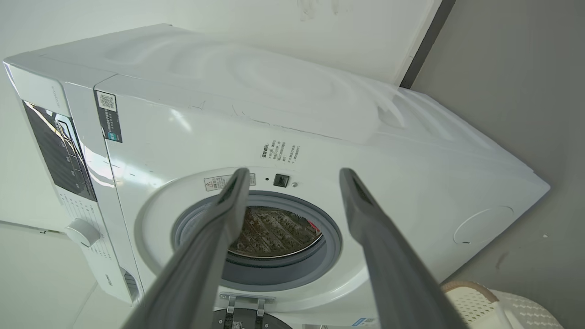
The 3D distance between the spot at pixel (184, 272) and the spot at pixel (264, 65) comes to 0.528 metres.
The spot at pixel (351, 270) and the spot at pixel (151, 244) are 0.430 metres apart.
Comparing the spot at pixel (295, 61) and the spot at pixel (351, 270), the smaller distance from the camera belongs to the spot at pixel (351, 270).
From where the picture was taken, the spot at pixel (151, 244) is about 0.436 metres away.
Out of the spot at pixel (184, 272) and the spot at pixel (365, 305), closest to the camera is the spot at pixel (184, 272).
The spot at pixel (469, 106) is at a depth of 0.577 metres.
